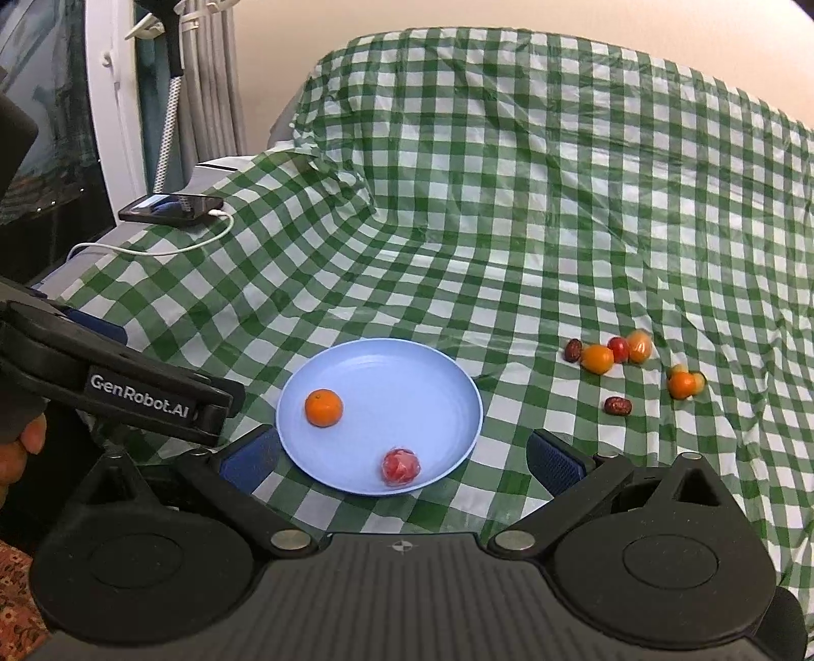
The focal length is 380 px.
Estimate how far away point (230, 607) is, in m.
0.037
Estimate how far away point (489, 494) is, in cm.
30.6
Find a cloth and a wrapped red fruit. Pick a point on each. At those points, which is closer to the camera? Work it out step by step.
Cloth: pixel (458, 229), depth ≈ 66.9 cm
Wrapped red fruit: pixel (401, 466), depth ≈ 30.7 cm
Compare the depths: 30.7 < 66.9
Closer: wrapped red fruit
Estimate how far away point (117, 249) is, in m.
0.330
